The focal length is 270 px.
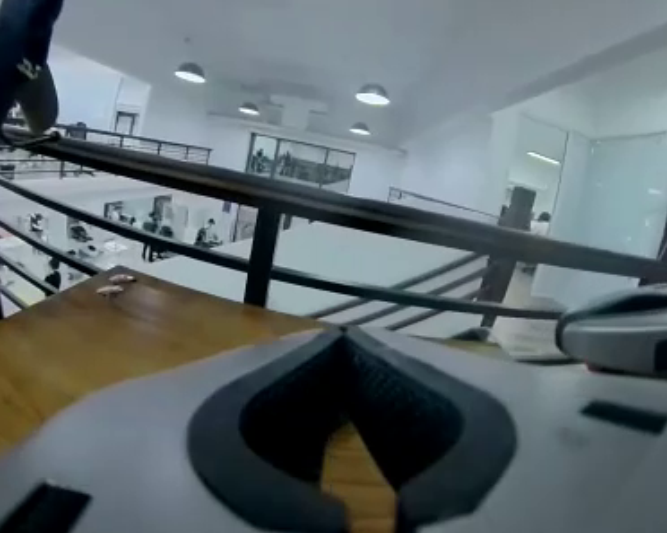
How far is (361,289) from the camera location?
745 mm

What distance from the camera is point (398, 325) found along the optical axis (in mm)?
2491

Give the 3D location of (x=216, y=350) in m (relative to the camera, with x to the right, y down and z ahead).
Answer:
(-0.207, 0.157, 0.474)

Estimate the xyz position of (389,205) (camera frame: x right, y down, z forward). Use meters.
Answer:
(0.137, -0.143, 0.631)

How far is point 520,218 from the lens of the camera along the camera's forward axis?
2.057 meters

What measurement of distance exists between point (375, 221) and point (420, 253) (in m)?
1.711

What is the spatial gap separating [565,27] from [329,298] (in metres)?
2.990

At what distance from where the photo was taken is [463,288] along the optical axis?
2.283m

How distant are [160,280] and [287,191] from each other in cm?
39.3

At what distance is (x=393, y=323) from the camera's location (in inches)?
97.79

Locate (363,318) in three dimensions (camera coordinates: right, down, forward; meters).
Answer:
(0.260, 0.466, 2.453)

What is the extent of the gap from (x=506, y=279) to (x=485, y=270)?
0.203m

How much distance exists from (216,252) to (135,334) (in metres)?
0.332

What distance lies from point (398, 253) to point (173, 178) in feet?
6.124

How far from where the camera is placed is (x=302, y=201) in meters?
0.619

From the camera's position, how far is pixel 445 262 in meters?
2.252

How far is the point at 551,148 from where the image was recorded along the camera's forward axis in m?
2.869

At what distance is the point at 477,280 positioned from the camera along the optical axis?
7.492ft
